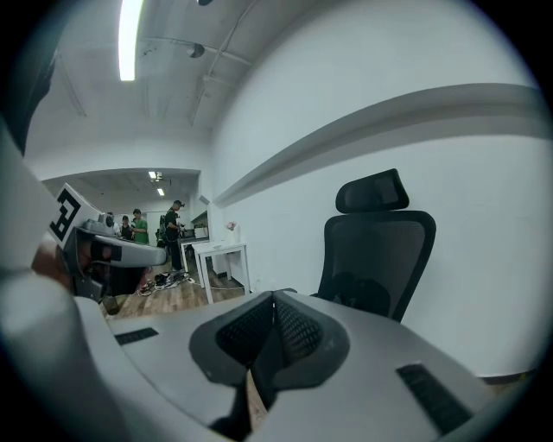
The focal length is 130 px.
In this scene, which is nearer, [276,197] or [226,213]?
[276,197]

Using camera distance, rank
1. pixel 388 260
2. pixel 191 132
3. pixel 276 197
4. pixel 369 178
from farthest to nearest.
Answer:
1. pixel 191 132
2. pixel 276 197
3. pixel 369 178
4. pixel 388 260

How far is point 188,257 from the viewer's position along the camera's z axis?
3682 millimetres

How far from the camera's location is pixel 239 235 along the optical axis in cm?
170.4

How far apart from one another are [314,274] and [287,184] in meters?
0.695

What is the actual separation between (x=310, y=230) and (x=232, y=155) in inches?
49.48

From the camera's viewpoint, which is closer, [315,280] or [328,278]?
[328,278]

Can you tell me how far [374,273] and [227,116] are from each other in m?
2.429

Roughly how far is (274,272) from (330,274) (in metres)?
0.662

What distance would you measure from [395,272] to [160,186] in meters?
6.825

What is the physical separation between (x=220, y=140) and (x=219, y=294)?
92.84 inches

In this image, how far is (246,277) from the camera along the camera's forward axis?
5.243 feet

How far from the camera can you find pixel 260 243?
1.328 metres

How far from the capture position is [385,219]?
0.436 metres

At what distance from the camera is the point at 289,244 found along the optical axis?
1.014m

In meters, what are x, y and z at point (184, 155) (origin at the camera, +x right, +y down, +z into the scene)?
(-1.745, -1.276, 1.998)

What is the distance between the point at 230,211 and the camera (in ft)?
6.329

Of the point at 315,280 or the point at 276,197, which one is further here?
the point at 276,197

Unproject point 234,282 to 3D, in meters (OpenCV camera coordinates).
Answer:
(-0.715, 1.002, 2.032)

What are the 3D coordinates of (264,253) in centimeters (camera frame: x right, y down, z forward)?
(-12.2, 30.1, 127.9)

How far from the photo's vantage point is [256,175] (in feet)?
4.003

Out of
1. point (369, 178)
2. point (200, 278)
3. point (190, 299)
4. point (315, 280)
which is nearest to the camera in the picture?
point (369, 178)

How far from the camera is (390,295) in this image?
0.338m
